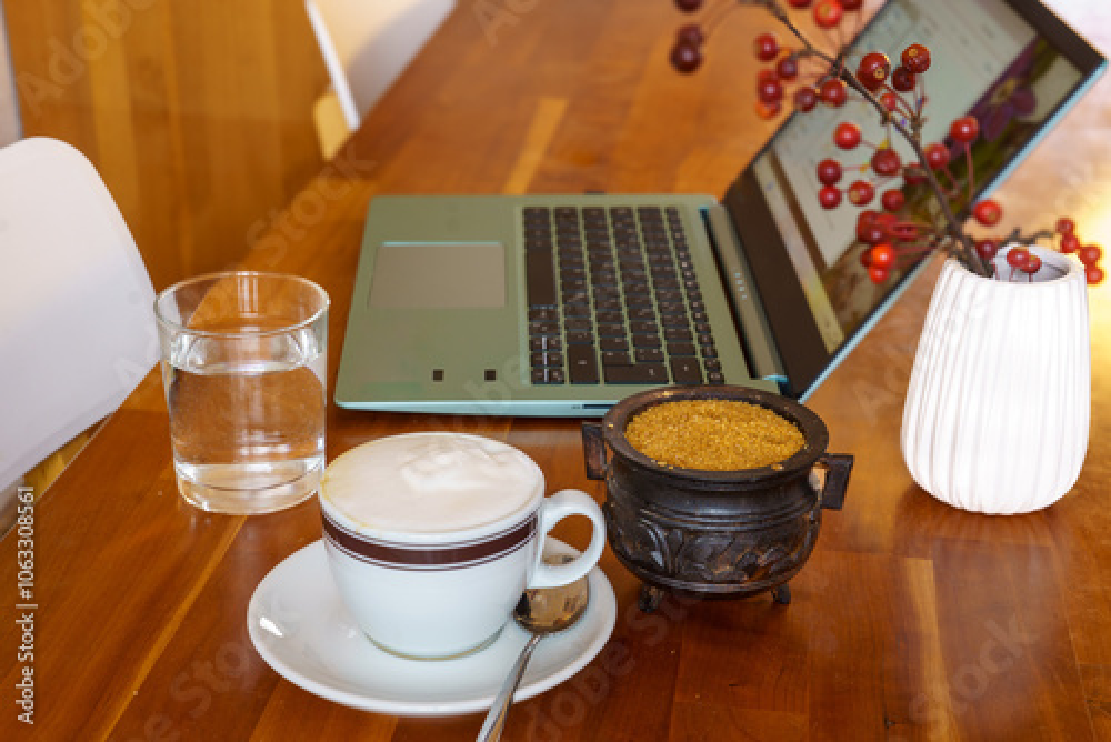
(1) Checking: how far is the black sugar bowl at column 714, row 505 from the laptop keyboard at column 614, row 298? Answer in inches. Reply in plain English.
Solution: Close to 13.3 inches.
(2) Work out how far the laptop keyboard is from the camera's viewpoint. Answer in inches. Reply in plain English.
Solution: That's 45.3 inches.
(3) Range to the white ribbed vase? Answer in inches. Reply in plain English.
Solution: 36.5 inches or so.
